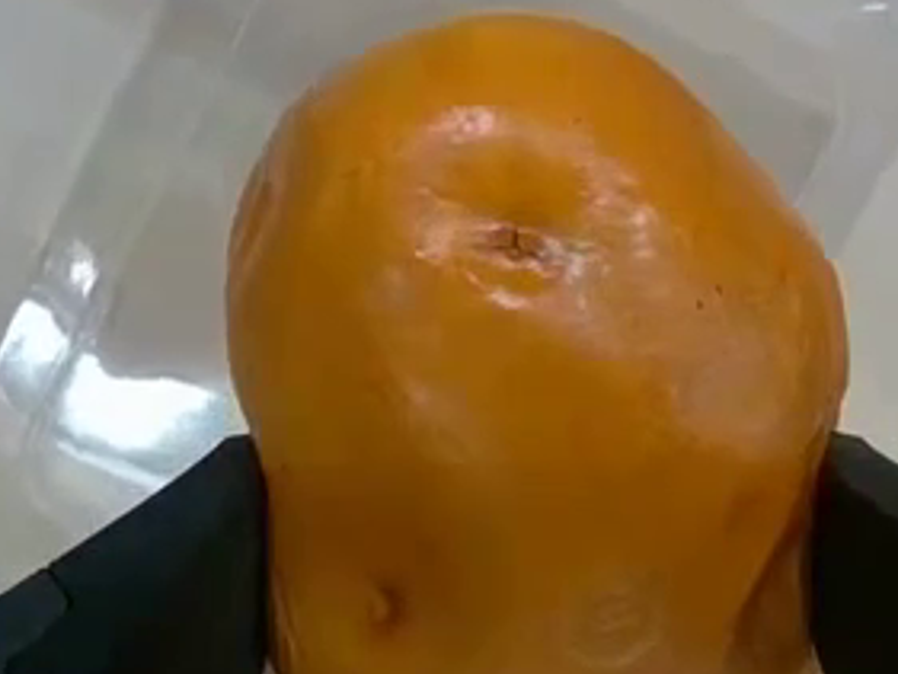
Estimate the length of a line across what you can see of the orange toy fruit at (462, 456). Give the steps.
Actual size ≈ 5.2 cm
Opposite edges: (260, 456), (822, 456)
Apparent size = 822 - 260 = 562 px
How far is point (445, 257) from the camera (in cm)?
8.7
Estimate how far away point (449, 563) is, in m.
0.088
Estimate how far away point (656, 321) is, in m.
0.088
